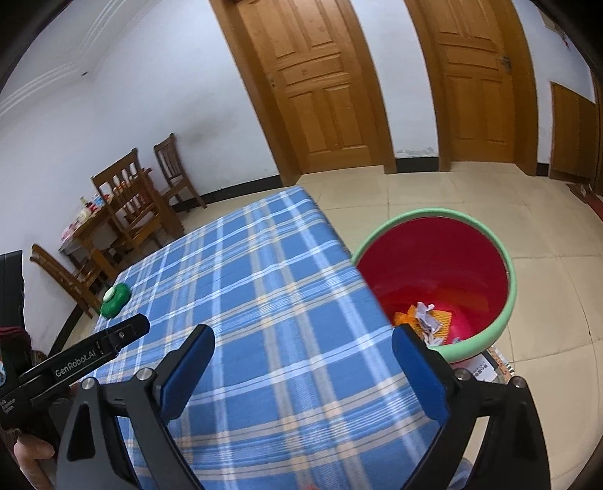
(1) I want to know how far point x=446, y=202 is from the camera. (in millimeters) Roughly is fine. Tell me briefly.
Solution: 1191 mm from the camera.
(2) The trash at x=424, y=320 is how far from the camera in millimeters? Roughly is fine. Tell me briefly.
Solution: Approximately 405 mm.
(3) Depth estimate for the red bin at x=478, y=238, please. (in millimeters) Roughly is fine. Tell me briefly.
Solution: Maybe 273 mm.
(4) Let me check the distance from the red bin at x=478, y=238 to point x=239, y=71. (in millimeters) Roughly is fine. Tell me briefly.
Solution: Looks like 1939 mm.
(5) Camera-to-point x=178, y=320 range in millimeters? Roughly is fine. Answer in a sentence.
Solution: Point x=178, y=320 sits about 298 mm away.
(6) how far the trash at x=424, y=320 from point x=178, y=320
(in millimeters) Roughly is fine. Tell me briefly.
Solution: ~440 mm
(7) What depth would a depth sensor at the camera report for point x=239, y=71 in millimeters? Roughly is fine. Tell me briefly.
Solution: 1304 mm.
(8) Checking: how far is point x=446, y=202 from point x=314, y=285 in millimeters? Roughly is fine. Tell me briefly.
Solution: 1331 mm or so.
